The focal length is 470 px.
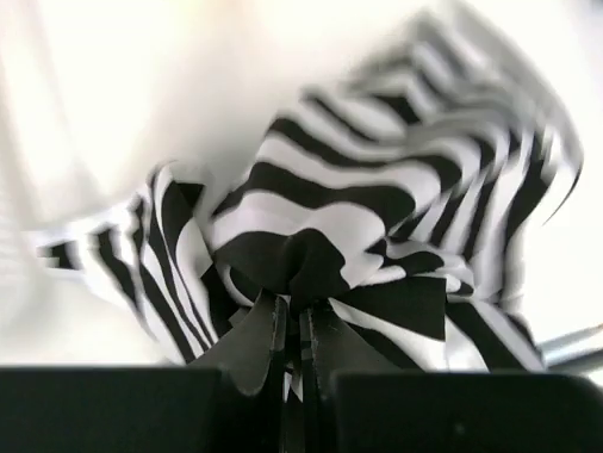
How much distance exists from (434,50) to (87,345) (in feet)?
1.128

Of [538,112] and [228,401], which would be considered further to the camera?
[538,112]

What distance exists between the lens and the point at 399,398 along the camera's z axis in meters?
0.033

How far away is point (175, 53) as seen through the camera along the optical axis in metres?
0.358

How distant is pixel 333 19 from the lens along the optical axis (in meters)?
0.356

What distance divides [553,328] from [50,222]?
386mm

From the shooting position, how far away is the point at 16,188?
1.161ft

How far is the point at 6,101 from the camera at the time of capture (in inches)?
14.12

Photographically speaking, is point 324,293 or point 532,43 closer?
point 324,293

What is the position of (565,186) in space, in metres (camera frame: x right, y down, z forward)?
(0.195, -0.029, 0.339)

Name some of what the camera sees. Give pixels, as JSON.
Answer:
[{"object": "striped cloth", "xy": [398, 203]}]

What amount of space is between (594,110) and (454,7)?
0.131m

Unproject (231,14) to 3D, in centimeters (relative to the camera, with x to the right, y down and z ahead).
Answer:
(-5.4, -16.3, 35.8)

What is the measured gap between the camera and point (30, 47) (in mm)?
362

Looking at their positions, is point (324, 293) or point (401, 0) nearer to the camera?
point (324, 293)

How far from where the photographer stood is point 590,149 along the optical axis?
1.129 feet

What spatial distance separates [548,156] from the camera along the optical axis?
0.333m
